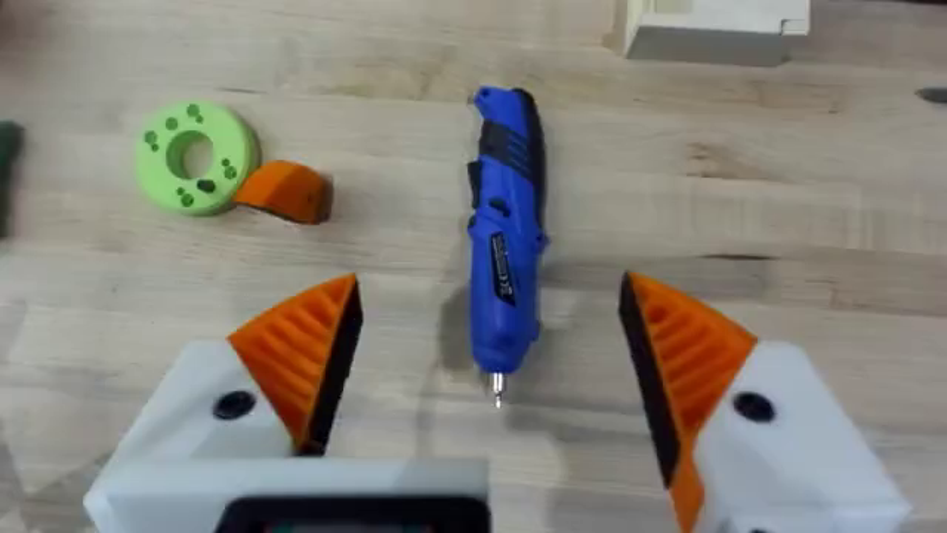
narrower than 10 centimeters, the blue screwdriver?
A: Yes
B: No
A
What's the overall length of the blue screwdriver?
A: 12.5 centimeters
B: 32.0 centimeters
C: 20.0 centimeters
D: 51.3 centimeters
C
